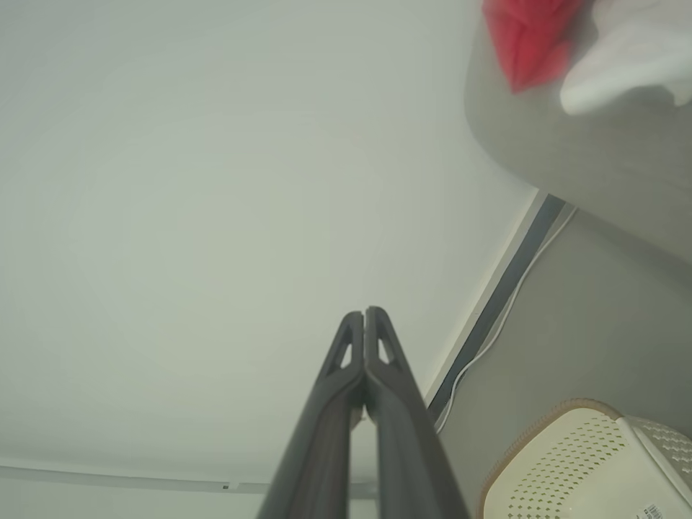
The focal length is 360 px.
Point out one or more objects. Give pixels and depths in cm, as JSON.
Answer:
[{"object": "clothing", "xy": [548, 35], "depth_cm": 20.4}]

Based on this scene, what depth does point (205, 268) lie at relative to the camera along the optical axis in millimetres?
621

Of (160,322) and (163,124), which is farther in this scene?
(160,322)

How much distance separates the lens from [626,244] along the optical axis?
504mm

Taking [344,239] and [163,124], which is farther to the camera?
[344,239]

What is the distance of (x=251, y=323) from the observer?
0.689m

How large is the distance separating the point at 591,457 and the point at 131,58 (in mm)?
790

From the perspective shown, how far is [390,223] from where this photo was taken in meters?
0.629

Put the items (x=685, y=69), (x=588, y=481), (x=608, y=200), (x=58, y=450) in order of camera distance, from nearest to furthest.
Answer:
1. (x=685, y=69)
2. (x=608, y=200)
3. (x=588, y=481)
4. (x=58, y=450)

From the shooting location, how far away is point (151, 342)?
678 millimetres

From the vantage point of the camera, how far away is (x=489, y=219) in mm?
655

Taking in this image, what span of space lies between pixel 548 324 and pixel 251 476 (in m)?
0.797

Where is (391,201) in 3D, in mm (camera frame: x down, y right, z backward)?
(-100, 78, -608)

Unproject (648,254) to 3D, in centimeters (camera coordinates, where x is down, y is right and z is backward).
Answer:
(-0.6, 42.0, -46.8)

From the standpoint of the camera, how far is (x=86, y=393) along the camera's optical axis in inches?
28.18

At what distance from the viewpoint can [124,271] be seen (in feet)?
1.979

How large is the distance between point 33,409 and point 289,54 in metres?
0.839

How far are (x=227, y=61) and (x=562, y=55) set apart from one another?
1.378 feet
